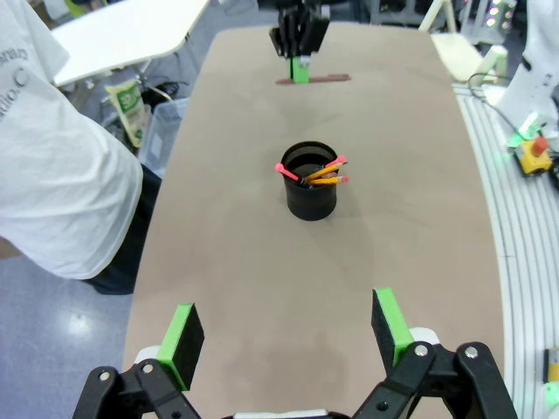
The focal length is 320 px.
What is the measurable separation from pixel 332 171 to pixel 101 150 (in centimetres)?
46.4

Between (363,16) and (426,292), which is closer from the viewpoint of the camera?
(426,292)

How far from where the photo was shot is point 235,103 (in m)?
0.646

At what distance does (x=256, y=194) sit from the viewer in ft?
1.778

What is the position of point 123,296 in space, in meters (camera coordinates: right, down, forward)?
(-0.825, 0.419, 1.486)

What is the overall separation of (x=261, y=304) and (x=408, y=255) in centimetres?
23.7

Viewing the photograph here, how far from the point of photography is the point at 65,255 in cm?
54.8

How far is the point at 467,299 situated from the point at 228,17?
2984 mm

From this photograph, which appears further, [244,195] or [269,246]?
[244,195]

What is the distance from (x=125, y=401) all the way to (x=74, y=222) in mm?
562

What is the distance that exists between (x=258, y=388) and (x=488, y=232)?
0.444 metres

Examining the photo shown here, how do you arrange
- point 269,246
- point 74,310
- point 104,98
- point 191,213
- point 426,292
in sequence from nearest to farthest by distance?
point 426,292 < point 269,246 < point 191,213 < point 74,310 < point 104,98

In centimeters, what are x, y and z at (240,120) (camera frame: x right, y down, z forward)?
(-8.3, -19.6, 62.4)

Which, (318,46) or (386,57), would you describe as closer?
(318,46)

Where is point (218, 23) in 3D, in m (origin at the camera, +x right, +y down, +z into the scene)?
(-0.569, -1.760, 2.482)

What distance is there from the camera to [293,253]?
488 mm

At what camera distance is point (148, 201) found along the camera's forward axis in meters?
0.754

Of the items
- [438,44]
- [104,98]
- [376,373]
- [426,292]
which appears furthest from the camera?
[104,98]

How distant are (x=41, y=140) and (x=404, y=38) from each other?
33.64 inches

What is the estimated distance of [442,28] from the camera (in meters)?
2.004

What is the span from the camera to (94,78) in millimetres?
2553

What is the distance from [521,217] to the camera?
59.2 cm

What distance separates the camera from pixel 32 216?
0.452m
